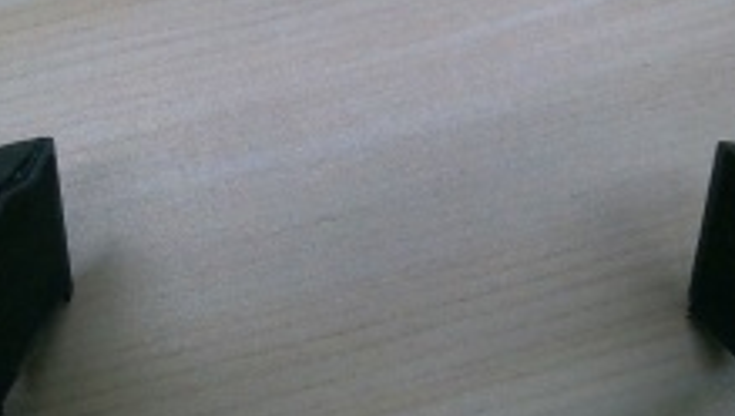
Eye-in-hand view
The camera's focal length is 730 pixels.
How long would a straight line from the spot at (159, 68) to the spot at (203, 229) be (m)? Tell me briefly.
About 0.029m.
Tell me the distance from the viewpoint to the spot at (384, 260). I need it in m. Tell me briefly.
Depth: 0.106m.
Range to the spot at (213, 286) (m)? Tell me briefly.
Looks like 0.103m.
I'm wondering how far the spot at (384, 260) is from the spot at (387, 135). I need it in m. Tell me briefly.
Roughly 0.020m in a straight line.
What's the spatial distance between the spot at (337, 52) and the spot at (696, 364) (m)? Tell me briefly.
Best guess: 0.069m.
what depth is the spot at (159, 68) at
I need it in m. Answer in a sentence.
The depth is 0.116m.
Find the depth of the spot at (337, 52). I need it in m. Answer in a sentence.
The camera is 0.118m from the spot at (337, 52).
